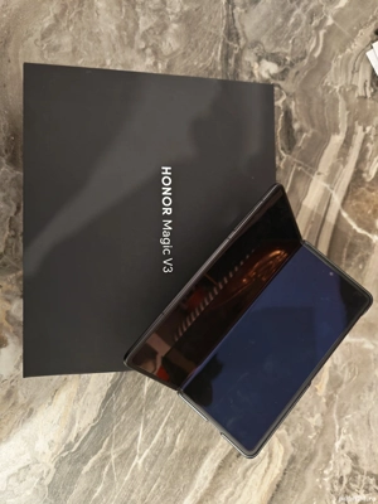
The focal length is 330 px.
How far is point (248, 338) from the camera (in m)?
0.23
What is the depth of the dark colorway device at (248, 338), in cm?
25.3
